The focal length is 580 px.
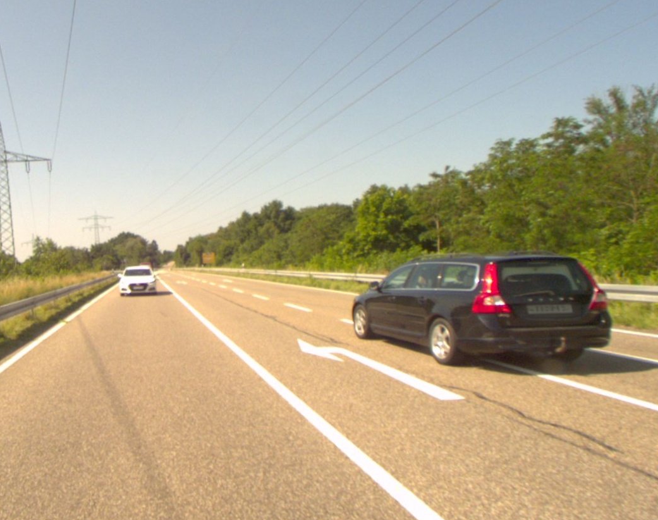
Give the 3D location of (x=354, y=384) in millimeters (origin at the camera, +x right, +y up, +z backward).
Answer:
(212, -1627, -7942)

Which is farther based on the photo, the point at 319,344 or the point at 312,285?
the point at 312,285

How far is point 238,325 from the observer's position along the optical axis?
14.6 metres

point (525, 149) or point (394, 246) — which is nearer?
point (525, 149)

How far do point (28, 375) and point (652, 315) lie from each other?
25.0ft

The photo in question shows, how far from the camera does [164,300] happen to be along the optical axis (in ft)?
79.6

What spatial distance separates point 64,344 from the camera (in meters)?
11.1

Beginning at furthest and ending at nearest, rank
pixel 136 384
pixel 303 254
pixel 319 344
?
pixel 303 254 → pixel 319 344 → pixel 136 384

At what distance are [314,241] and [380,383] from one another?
51.8 m

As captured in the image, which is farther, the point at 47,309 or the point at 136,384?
the point at 47,309

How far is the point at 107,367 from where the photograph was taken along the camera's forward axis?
8.70 m

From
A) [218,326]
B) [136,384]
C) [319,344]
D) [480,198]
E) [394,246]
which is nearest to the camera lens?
[136,384]

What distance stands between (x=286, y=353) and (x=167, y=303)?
523 inches

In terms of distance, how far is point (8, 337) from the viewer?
37.7 feet

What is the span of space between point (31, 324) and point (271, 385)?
367 inches

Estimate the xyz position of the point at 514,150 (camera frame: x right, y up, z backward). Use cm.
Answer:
(897, 577, -3560)

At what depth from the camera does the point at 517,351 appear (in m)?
7.27

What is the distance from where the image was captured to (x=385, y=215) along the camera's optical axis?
40949mm

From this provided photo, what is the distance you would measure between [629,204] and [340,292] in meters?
12.3

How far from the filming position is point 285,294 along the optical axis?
2652 centimetres

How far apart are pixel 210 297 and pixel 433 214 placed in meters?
20.0

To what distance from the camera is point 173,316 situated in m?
17.0

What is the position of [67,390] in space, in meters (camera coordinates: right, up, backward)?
(-3.49, -1.77, -7.07)
